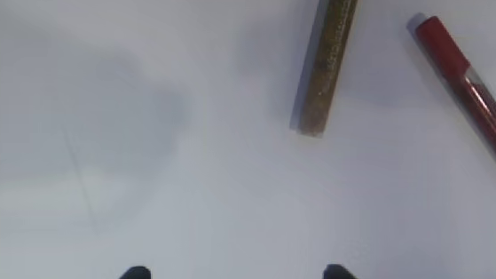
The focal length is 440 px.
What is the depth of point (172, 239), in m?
0.24
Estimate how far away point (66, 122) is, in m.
0.22
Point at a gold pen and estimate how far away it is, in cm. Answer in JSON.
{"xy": [327, 58], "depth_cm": 22.0}
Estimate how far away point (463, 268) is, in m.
0.26
